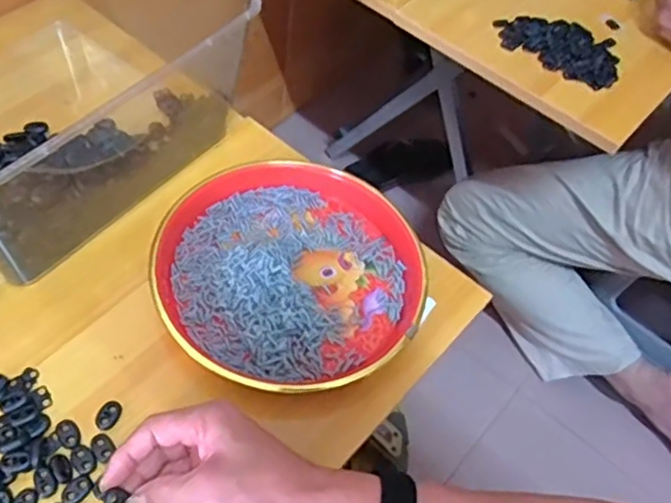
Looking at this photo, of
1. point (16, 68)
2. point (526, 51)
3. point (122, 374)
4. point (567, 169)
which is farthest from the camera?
point (567, 169)

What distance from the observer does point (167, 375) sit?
1.555 feet

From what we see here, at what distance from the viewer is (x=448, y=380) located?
39.72 inches

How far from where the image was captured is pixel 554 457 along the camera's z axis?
3.156 feet

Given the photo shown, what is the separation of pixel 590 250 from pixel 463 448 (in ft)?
1.155

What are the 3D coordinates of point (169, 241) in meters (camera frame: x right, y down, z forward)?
(-0.139, -0.008, 0.531)

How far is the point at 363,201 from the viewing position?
0.573 m

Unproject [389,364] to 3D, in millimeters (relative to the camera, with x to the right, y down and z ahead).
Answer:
(43, 90, 516)

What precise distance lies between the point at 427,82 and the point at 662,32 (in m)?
0.338

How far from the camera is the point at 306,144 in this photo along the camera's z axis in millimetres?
1270

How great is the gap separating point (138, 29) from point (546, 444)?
80.3 cm

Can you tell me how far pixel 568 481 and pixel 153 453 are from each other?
29.10 inches

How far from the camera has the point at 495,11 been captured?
76.4cm

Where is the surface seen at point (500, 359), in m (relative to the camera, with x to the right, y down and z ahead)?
(0.257, 0.170, 1.028)

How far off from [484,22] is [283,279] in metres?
0.420

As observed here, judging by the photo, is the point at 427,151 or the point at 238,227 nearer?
the point at 238,227

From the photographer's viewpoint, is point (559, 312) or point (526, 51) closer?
point (526, 51)

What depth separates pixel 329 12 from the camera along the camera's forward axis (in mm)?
1315

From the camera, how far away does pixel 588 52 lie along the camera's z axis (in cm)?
72.2

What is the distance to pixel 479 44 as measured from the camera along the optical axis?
2.439 feet

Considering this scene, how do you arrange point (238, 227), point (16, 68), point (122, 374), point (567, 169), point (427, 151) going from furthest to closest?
point (427, 151), point (567, 169), point (16, 68), point (238, 227), point (122, 374)

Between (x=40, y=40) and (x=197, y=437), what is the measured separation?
1.580 ft

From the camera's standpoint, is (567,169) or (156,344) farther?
(567,169)
